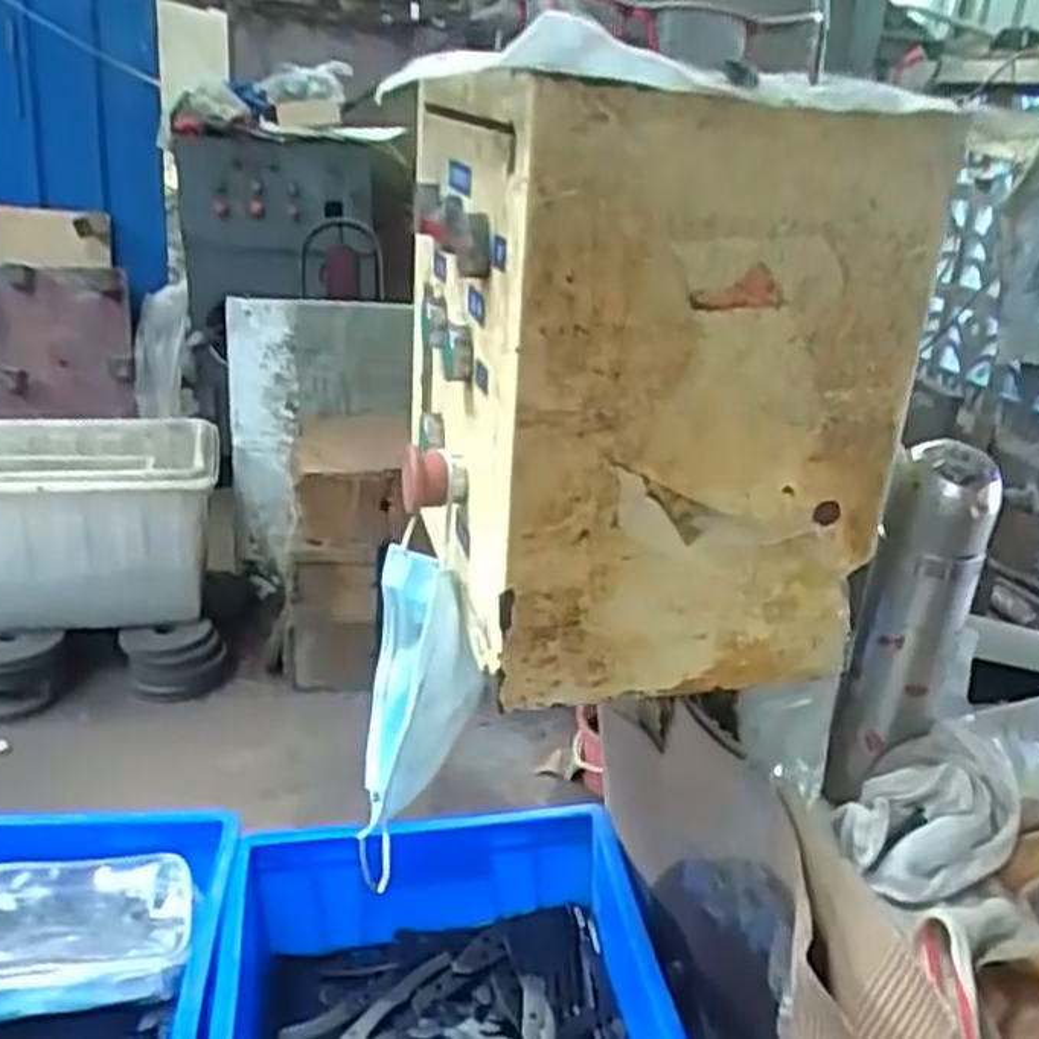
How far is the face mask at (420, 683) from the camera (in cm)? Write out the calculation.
Edges: (413, 519), (380, 893)
Actual size ≈ 22.4 cm
Size in pixels = √((413 − 380)² + (893 − 519)²) = 375 px
Focal length ≈ 990 px
Depth = focal length × actual size / size in pixels = 990 × 22.4 / 375 = 59.1 cm
